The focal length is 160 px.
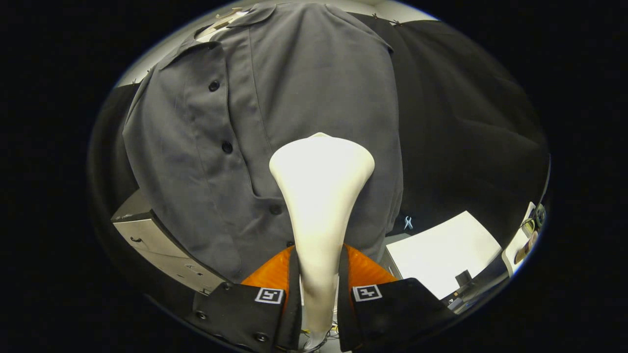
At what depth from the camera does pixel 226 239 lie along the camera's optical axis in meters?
0.200

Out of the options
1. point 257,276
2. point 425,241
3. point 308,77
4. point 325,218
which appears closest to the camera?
point 257,276

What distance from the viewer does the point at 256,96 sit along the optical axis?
0.154 meters

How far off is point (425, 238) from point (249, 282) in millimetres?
747

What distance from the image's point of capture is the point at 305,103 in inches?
6.31

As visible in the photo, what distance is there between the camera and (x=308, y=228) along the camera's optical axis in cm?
12.2

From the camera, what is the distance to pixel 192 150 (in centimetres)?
16.3

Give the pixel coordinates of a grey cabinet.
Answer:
[162,240]

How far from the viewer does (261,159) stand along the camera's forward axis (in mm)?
176

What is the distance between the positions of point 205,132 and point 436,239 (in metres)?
0.869

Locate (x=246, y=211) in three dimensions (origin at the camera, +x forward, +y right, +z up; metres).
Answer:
(0.190, -0.095, -0.049)

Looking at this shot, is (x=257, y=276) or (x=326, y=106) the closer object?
(x=257, y=276)

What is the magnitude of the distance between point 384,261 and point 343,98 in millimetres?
723

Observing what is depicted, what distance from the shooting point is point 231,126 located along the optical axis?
0.162m

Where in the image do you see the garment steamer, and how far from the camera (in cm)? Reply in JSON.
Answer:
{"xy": [320, 196], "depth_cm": 12.9}

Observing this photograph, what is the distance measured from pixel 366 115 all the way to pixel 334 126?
0.134 feet

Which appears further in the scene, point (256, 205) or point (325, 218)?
point (256, 205)

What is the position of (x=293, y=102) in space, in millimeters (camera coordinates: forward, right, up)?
(160, -29, 100)

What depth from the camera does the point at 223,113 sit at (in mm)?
152

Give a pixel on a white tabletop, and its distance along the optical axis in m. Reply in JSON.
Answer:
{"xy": [441, 249], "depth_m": 0.456}
